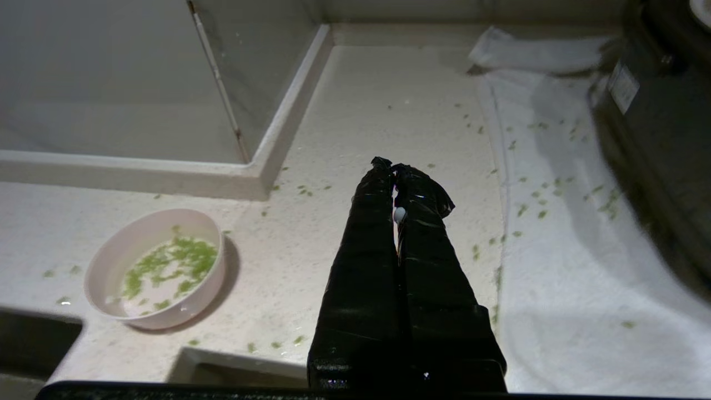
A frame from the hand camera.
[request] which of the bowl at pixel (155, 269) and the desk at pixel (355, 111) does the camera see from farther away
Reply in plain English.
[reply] Of the two, the bowl at pixel (155, 269) and the desk at pixel (355, 111), the farther is the desk.
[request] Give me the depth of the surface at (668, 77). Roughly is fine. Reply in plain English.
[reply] The distance between the lens and the surface at (668, 77) is 0.32 metres.
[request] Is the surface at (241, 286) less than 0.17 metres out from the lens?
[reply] No
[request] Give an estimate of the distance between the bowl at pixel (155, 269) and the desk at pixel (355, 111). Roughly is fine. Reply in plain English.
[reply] The bowl at pixel (155, 269) and the desk at pixel (355, 111) are 0.34 metres apart.
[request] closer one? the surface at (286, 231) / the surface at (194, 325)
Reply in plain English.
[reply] Between the surface at (286, 231) and the surface at (194, 325), the lens is nearest to the surface at (194, 325).
